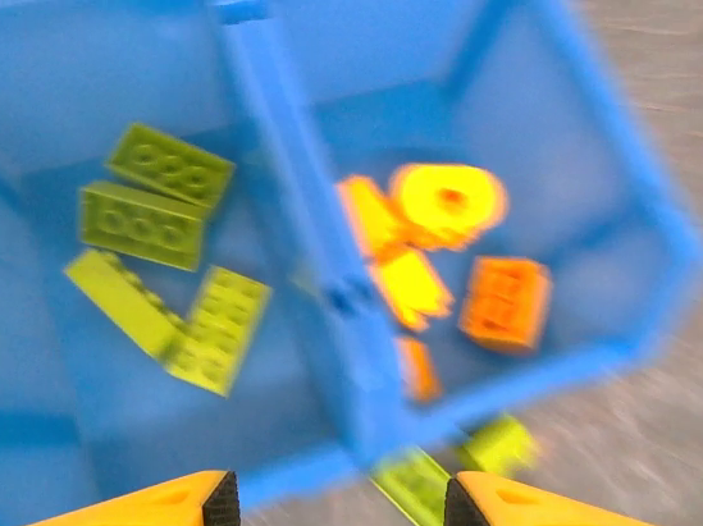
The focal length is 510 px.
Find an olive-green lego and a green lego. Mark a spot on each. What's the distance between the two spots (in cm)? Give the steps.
Olive-green lego: pixel (144, 224), depth ≈ 27.2 cm
Green lego: pixel (153, 159), depth ≈ 28.6 cm
Gap across the image ≈ 4.0 cm
Depth gap = 28.6 - 27.2 = 1.4 cm
Total distance = √(gap across the image² + depth gap²) = √(4.0² + 1.4²) = 4.2 cm
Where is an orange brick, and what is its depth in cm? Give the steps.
Pixel: (509, 294)
Edges: (495, 350), (515, 259)
Apparent size = √((515 - 495)² + (350 - 259)²) = 93 px
True size ≈ 5.4 cm
Distance from the camera = focal length · true size / apparent size = 510 · 5.4 / 93 = 29.6 cm
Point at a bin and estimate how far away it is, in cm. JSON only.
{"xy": [451, 67], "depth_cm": 33.0}
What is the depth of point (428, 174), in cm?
29.3
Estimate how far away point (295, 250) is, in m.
0.21
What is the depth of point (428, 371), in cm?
28.4
